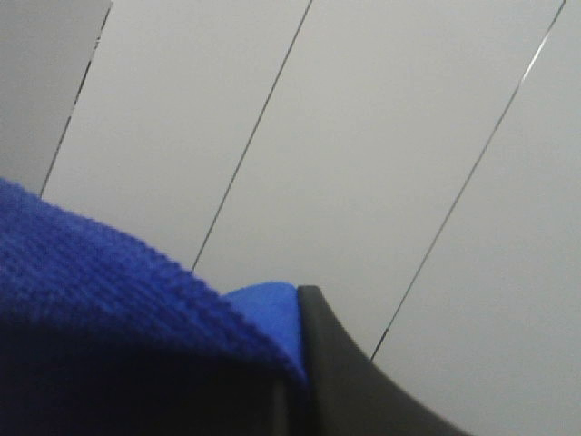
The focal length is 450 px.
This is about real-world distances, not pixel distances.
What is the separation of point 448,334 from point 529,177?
33.4 centimetres

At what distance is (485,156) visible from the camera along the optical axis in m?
0.842

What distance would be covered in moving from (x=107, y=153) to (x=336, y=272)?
0.556 m

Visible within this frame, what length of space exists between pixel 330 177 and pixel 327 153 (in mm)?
47

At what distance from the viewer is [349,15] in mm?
863

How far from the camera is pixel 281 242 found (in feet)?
3.080

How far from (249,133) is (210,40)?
0.665 feet

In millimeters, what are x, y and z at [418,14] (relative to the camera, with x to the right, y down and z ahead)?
(235, -344, 838)

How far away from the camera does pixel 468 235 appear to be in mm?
863

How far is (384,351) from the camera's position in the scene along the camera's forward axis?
36.22 inches

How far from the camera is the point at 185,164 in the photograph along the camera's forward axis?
963 mm

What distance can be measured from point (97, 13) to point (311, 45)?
45.4 cm

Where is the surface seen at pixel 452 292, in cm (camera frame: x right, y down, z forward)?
(31.2, 17.3, 88.1)

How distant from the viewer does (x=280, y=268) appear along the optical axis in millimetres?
946

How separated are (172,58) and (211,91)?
108 mm

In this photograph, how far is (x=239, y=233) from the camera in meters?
0.955

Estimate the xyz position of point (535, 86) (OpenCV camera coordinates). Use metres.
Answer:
(0.433, -0.205, 0.813)

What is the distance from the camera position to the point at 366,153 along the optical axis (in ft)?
2.903
